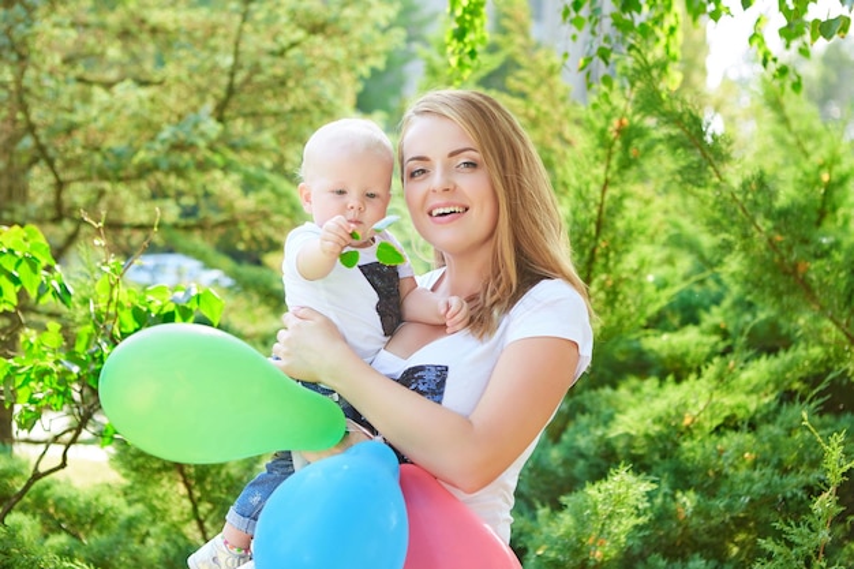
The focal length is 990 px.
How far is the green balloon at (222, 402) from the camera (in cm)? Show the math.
Edges: (102, 408), (341, 410)
Actual size ≈ 37.1 cm
Size in pixels = sqrt((341 - 102)^2 + (410 - 408)^2) = 239 px
Distance = focal length * actual size / size in pixels = 990 * 37.1 / 239 = 153.7 cm
